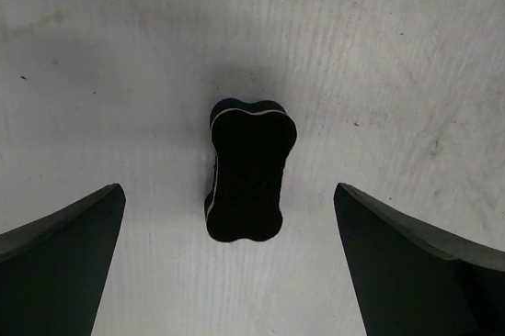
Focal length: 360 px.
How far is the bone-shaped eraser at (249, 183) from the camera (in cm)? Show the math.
Actual span ≈ 6.8 cm
Edge pixels: (246, 238), (254, 102)
Span in pixels = √((254 − 246)² + (238 − 102)²) = 136 px
Distance from the camera = focal length × actual span ÷ span in pixels = 360 × 6.8 ÷ 136 = 18.0 cm
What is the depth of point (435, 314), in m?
0.08
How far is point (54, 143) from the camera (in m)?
0.17
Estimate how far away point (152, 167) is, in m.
0.18
